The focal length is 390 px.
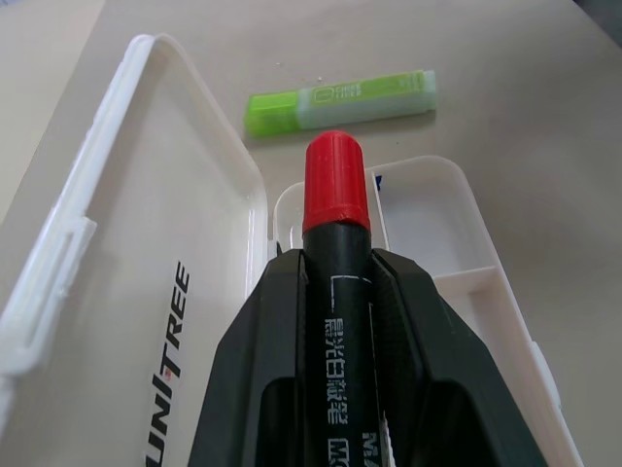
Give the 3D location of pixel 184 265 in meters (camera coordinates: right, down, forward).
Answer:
(-0.043, 0.010, 0.135)

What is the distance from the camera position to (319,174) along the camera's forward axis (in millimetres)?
105

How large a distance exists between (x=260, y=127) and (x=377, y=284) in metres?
0.182

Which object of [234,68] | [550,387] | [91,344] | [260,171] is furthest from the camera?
[234,68]

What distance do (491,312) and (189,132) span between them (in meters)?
0.135

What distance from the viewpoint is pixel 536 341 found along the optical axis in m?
0.129

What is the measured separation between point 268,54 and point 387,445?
303 millimetres

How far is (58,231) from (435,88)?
0.216 metres

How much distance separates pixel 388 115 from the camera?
220 millimetres

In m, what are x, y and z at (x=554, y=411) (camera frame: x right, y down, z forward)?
(0.075, 0.053, 0.115)

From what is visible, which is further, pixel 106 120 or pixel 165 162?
pixel 165 162

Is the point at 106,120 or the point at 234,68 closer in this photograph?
the point at 106,120

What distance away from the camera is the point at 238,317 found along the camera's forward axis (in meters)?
0.070

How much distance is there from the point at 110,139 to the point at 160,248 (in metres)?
0.038

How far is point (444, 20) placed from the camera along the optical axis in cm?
26.6

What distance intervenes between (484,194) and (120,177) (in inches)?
5.81

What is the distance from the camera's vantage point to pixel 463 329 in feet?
0.214

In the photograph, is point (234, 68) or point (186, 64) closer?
point (186, 64)

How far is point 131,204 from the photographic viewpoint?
11.1cm

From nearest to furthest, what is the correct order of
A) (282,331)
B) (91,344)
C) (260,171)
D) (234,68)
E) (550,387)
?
(282,331) → (91,344) → (550,387) → (260,171) → (234,68)

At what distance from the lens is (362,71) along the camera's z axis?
0.851 ft

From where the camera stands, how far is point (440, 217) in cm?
16.9

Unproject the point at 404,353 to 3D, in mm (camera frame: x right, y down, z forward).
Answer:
(16, 19, 64)
